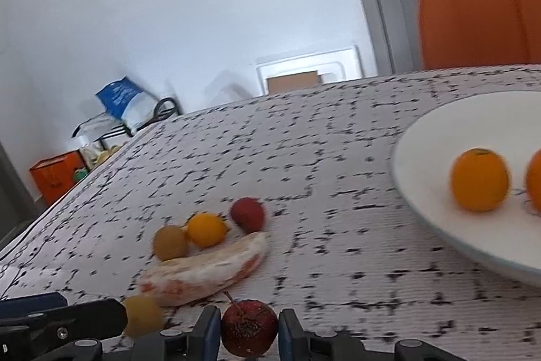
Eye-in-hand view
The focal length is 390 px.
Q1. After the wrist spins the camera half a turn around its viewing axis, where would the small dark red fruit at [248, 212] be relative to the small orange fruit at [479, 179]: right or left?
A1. right

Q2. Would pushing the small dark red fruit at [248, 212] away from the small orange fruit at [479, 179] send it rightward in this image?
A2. no

